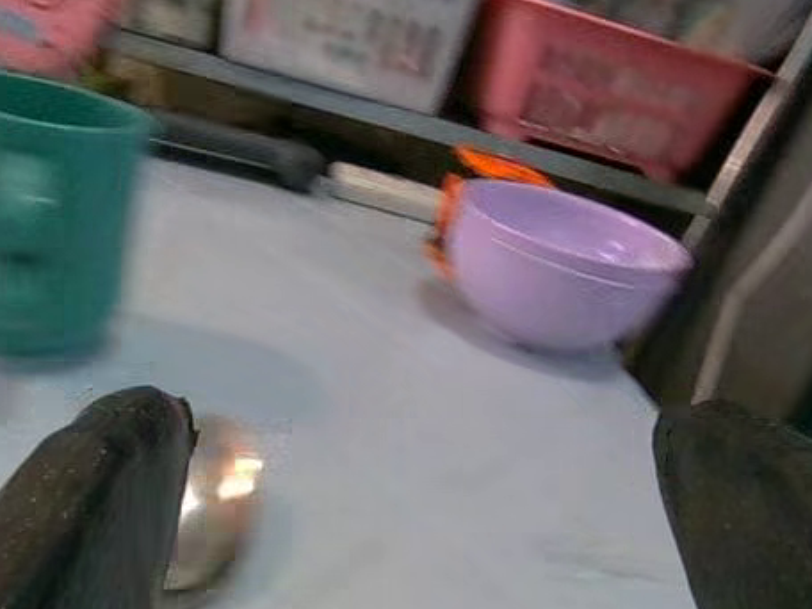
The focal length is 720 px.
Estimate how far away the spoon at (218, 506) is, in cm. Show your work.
Actual size ~ 5.9 cm
Edges: (196, 607), (236, 424)
Size in pixels = sqrt((236 - 196)**2 + (607 - 424)**2) = 187 px
Distance = focal length * actual size / size in pixels = 720 * 5.9 / 187 = 22.7 cm
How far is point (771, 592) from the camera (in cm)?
7.4
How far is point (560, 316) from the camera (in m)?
0.409
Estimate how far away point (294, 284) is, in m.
0.433
